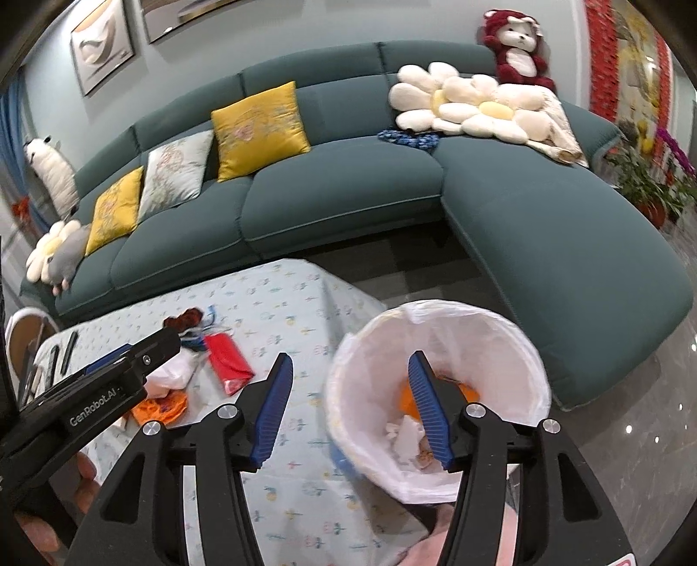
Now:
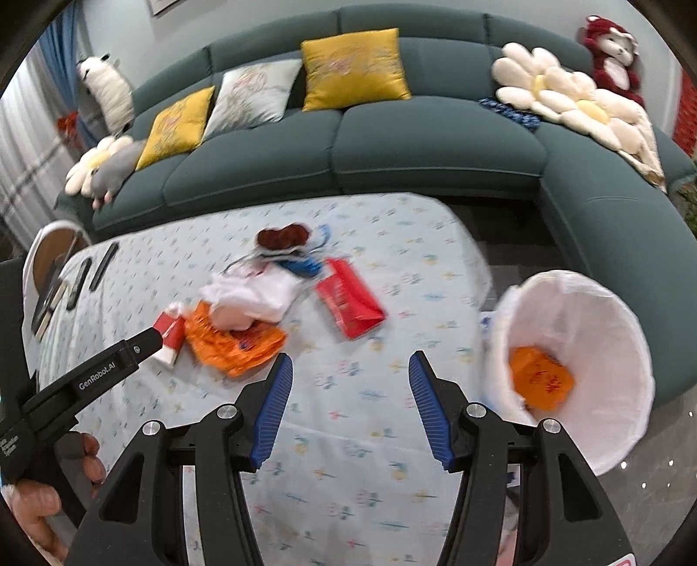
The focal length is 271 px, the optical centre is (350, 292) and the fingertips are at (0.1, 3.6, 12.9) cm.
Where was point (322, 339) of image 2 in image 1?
[212, 397]
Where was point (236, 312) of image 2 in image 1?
[154, 385]
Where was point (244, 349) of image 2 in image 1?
[165, 411]
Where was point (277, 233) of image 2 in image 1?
[175, 320]
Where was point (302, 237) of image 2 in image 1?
[194, 319]
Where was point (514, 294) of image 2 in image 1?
[348, 341]
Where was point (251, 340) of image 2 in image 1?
[169, 404]
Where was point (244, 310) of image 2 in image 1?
[157, 383]
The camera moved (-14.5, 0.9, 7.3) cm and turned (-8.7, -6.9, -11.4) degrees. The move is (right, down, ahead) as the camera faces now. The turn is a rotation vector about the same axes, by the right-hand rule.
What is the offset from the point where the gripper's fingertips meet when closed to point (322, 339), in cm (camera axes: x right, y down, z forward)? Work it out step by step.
Same point in image 1: (212, 397)
Lens distortion: too large to triangulate
Depth by eye ≈ 29.7 cm
Right of the camera = (x − centre x) × depth ÷ focal length = (322 − 350) × 29.7 ÷ 271 = -3.1 cm
Down from the camera = (y − centre y) × depth ÷ focal length = (339 − 292) × 29.7 ÷ 271 = 5.2 cm
Offset = (right, down, depth) − fingertips = (-3.1, 5.2, 29.7) − (0.1, 3.6, 12.9) = (-3.2, 1.6, 16.8) cm
Between the fingers? no
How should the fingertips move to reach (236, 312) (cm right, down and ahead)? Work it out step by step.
Same point in image 1: (154, 385)
Lens distortion: too large to triangulate
Depth by eye ≈ 28.4 cm
Right of the camera ≈ -12.7 cm
Down from the camera ≈ 2.3 cm
Offset = (right, down, depth) − fingertips = (-12.7, 2.3, 28.4) − (0.1, 3.6, 12.9) = (-12.8, -1.3, 15.5) cm
Between the fingers? no
